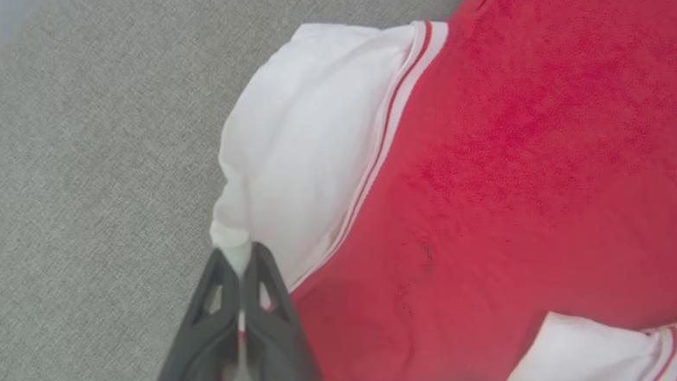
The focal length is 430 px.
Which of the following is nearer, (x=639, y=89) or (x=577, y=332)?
(x=577, y=332)

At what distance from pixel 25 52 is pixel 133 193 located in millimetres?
138

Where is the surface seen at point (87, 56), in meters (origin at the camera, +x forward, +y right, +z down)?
(0.259, -0.161, -0.088)

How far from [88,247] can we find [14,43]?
0.534 ft

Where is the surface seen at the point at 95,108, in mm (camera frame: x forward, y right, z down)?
(248, -150, -52)

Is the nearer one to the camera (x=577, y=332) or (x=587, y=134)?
(x=577, y=332)

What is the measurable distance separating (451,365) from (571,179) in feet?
0.380

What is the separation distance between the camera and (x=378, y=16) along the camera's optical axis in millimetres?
261

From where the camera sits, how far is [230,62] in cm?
25.4

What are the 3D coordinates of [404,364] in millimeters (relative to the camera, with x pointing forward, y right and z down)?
(219, 34, 88)

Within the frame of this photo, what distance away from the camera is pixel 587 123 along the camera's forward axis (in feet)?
0.826

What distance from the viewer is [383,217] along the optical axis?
0.766 feet

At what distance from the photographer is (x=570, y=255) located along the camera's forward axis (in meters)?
0.238

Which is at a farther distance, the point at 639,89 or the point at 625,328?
the point at 639,89

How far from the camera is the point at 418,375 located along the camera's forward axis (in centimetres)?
21.9

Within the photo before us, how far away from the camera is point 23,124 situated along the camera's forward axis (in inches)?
9.73

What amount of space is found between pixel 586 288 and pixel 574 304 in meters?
0.011

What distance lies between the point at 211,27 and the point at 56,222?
152 millimetres

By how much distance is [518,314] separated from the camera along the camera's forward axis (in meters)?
0.230

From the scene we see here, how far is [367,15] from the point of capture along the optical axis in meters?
0.262

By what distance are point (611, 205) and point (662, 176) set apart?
0.033 meters
